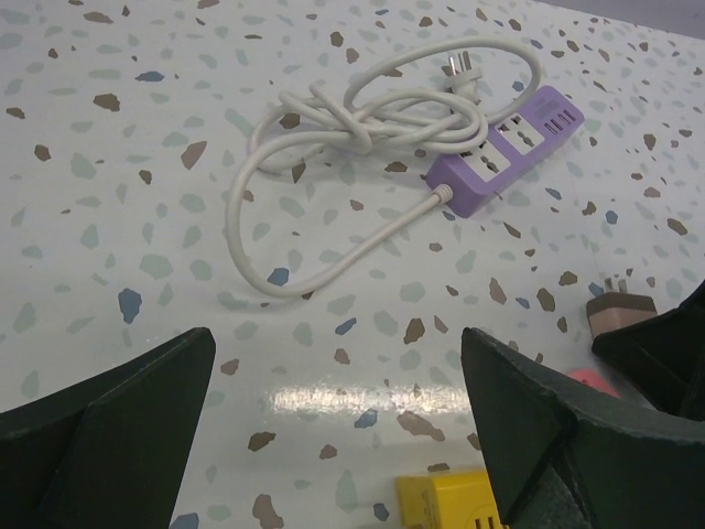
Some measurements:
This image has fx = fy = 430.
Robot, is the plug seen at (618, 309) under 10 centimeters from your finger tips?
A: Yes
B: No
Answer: B: No
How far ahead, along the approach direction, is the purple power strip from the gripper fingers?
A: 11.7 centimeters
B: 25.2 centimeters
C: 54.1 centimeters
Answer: B: 25.2 centimeters
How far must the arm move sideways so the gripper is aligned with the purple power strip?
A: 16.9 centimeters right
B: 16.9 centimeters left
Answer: A: 16.9 centimeters right
